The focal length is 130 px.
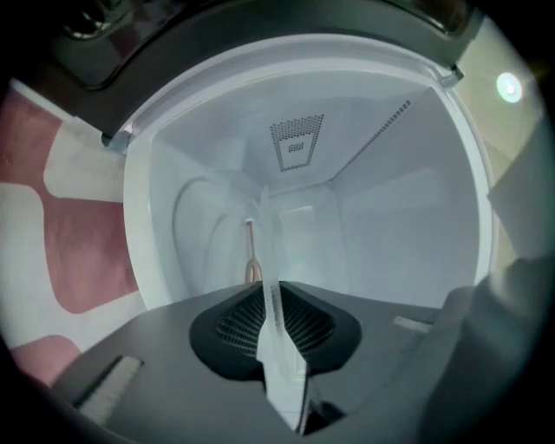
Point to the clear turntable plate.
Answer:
(265, 230)

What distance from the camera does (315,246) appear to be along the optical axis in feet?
1.002

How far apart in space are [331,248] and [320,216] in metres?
0.083

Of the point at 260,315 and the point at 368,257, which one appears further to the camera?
the point at 368,257

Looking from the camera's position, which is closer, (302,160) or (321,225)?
(302,160)

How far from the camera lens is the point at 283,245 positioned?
31.7 cm

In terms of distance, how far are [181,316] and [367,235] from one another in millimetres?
262

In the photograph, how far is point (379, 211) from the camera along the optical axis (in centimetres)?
15.9

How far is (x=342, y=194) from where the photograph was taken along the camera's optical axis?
0.889 ft

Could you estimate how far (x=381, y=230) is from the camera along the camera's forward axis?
160mm

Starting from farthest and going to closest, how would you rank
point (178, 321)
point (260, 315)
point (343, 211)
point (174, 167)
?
point (343, 211)
point (260, 315)
point (174, 167)
point (178, 321)

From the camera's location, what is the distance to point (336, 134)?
12.7 centimetres

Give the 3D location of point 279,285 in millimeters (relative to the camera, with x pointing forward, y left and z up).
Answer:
(101, -4, -55)

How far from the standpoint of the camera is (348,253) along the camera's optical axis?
278 mm

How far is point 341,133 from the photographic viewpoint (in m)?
0.124

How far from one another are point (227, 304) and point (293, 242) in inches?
10.14

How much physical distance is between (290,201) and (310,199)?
0.050 metres

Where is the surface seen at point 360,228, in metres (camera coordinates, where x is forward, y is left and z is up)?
(0.222, -0.163, -0.018)
